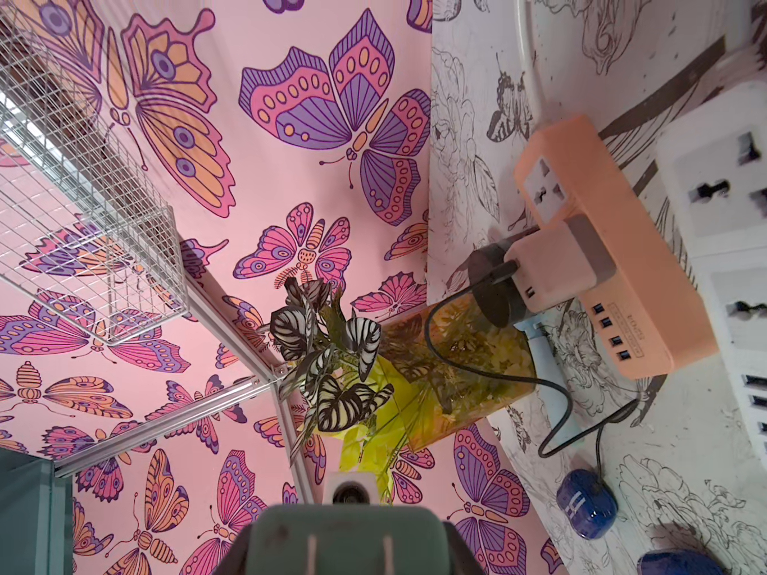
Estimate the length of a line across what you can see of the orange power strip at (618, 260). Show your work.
Physical size ≈ 15.2 cm
Edge pixels: (547, 127), (676, 369)
Size in the image = sqrt((676 - 547)^2 + (369 - 127)^2) = 274 px
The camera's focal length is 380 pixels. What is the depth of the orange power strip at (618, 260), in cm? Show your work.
Depth = focal length * physical size / size in the image = 380 * 15.2 / 274 = 21.1 cm
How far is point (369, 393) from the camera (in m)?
0.396
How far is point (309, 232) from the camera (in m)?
0.608
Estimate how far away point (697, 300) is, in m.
0.209
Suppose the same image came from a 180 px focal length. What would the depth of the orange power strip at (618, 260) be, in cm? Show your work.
Depth = focal length * physical size / size in the image = 180 * 15.2 / 274 = 10.0 cm
